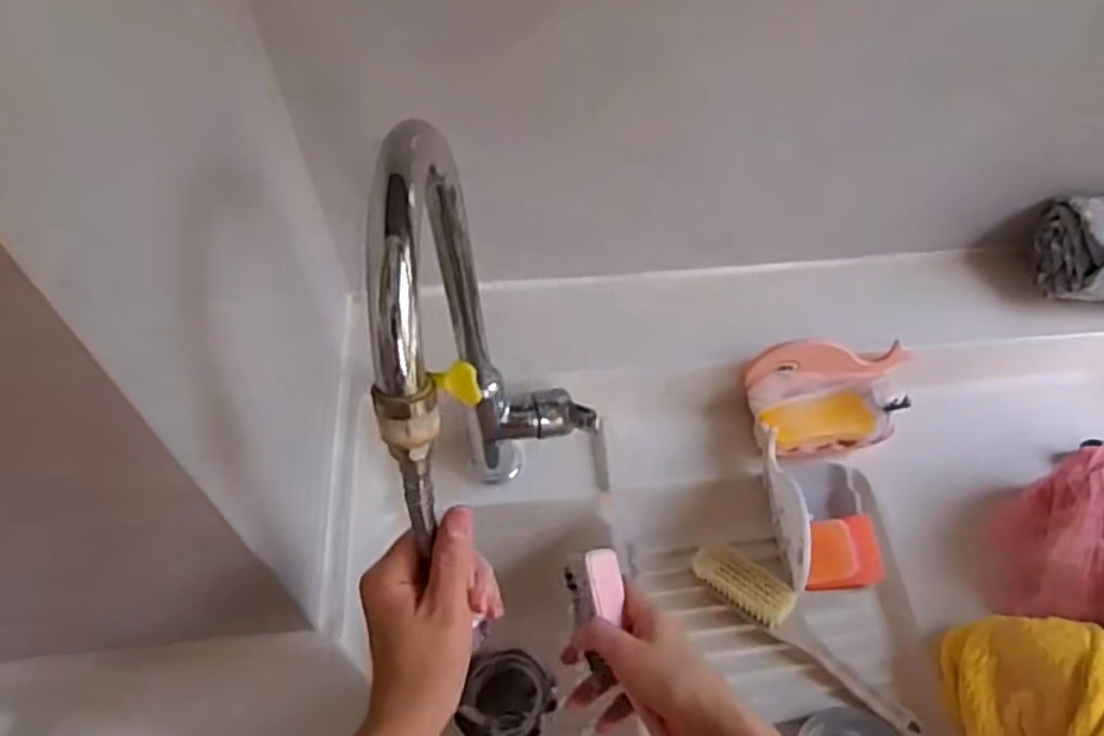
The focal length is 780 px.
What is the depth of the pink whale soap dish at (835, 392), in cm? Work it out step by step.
Opposite edges: (745, 399), (909, 399)
Physical span ≈ 15.3 cm
Span in pixels = 909 - 745 = 164 px
Depth = focal length · physical span / span in pixels = 780 · 15.3 / 164 = 72.8 cm
